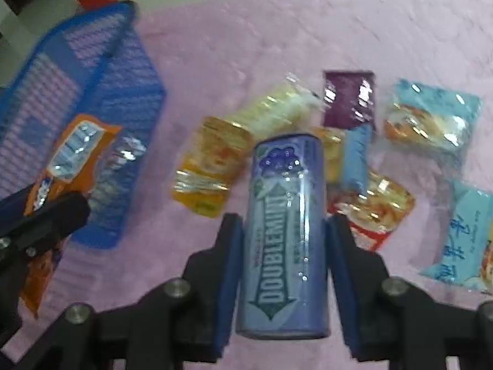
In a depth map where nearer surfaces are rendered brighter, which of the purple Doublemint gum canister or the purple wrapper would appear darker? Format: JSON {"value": "the purple wrapper"}
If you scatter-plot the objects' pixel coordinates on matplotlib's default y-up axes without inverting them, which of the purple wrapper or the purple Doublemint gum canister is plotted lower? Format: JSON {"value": "the purple wrapper"}
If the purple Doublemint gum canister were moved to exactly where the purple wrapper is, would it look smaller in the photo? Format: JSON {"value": "yes"}
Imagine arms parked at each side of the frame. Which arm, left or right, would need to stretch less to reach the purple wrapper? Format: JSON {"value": "right"}
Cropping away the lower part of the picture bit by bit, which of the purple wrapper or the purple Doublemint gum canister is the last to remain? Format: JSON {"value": "the purple wrapper"}
